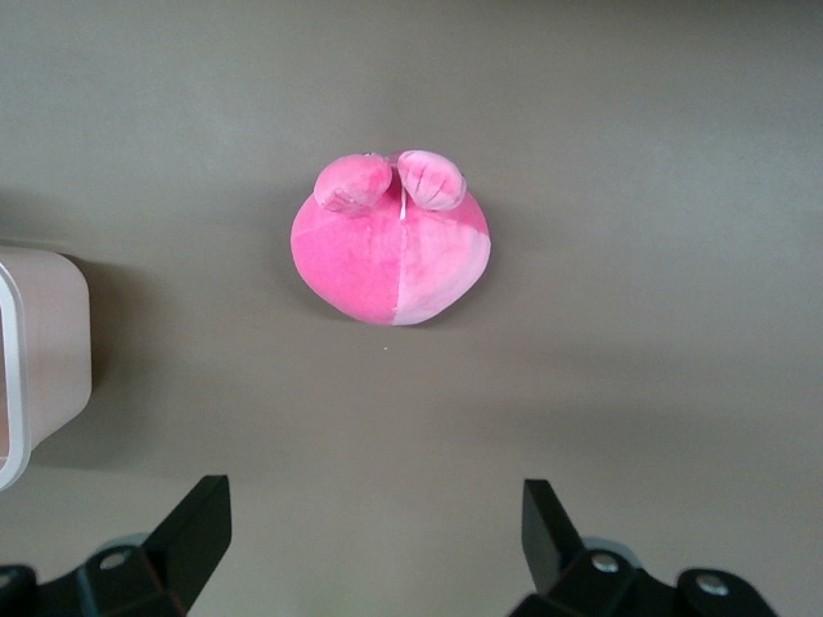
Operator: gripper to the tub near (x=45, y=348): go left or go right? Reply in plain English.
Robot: To center on the tub, the arm must translate left.
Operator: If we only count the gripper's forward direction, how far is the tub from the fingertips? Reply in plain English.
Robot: The axial distance from the jaws to the tub is 0.300 metres.
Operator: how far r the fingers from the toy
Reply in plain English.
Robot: The distance separating the toy from the fingertips is 0.269 metres.
